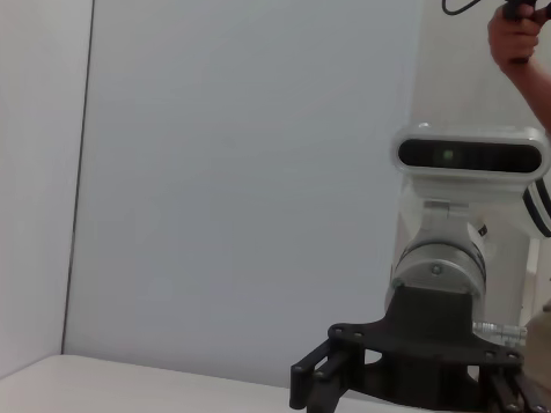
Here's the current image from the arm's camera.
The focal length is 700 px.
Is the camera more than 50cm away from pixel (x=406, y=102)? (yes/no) Yes.
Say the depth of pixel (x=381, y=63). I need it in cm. 80.7
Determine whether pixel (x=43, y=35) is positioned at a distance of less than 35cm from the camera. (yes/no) No.
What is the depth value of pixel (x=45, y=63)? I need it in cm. 74.3
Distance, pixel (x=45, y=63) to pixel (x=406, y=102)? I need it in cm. 39.6
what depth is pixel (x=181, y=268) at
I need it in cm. 85.3
